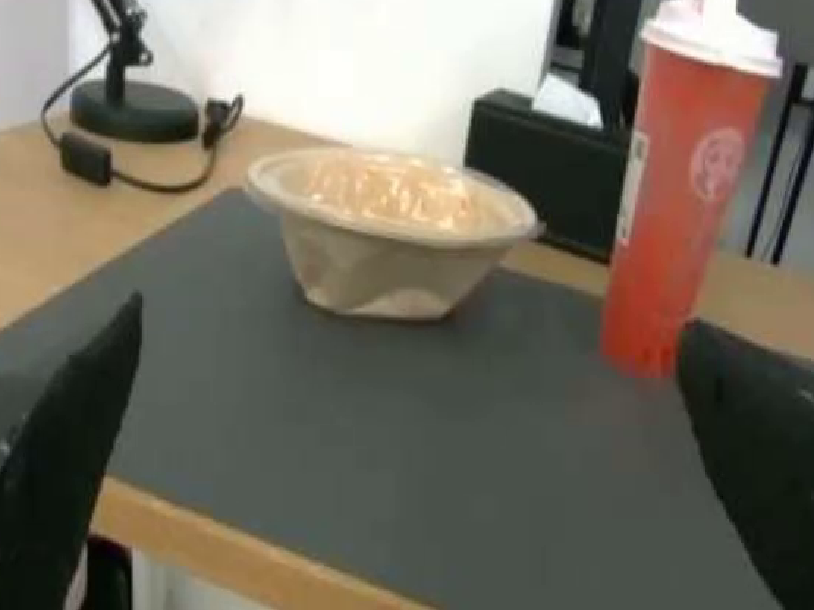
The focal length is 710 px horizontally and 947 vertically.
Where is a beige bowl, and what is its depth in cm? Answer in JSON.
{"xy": [395, 235], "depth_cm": 44.6}
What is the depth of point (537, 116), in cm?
72.5
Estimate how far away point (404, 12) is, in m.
0.90
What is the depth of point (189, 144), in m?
0.81
